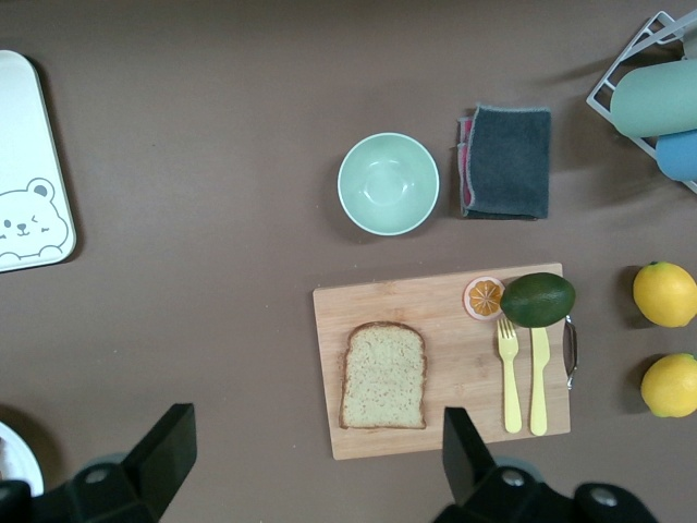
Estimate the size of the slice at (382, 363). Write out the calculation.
True size ≈ 14.6 cm
Opposite edges: (382, 321), (382, 427)
Apparent size = 427 − 321 = 106 px
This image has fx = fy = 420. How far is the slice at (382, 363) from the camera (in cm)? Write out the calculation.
Depth = focal length × true size ÷ apparent size = 420 × 14.6 ÷ 106 = 57.8 cm
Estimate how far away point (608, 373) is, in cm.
57.7
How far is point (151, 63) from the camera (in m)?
0.532
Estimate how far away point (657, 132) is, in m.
0.472
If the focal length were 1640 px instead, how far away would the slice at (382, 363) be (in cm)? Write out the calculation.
Depth = focal length × true size ÷ apparent size = 1640 × 14.6 ÷ 106 = 225.9 cm
